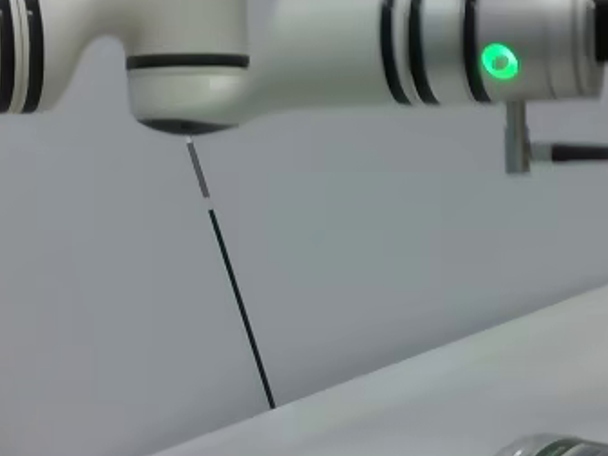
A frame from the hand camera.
Is the surface at (507, 344) nearer the camera than the surface at (590, 33), or is it the reverse? The surface at (590, 33) is closer.
Please tell me the depth of the surface at (518, 286) as seen from the camera. The surface at (518, 286) sits about 0.887 m away.
Depth to the surface at (104, 304), please. Depth: 0.823 m.
how far away is the surface at (236, 147) from the camera in this shot It's about 0.839 m away.
The surface at (163, 380) — depth? Depth: 0.840 m.
I need the actual distance from the surface at (163, 380) to the surface at (104, 304), not the on-screen one. I'd say 0.074 m.
